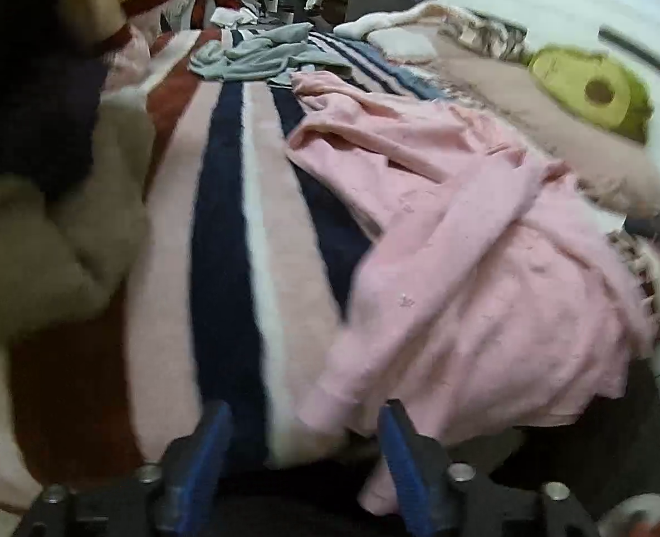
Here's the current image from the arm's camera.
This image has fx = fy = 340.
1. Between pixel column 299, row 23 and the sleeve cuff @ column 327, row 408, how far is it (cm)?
65.8
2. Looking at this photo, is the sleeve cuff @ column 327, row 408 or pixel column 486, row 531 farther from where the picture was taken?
sleeve cuff @ column 327, row 408
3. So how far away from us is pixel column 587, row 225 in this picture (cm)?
28.9
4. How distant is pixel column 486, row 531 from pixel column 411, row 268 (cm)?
14.3
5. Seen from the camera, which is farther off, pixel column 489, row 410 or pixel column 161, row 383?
pixel column 489, row 410
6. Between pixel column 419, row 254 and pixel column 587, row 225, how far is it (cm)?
25.0
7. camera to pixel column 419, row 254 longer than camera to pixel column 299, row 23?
Nope
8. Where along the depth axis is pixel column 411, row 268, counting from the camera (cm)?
18.1
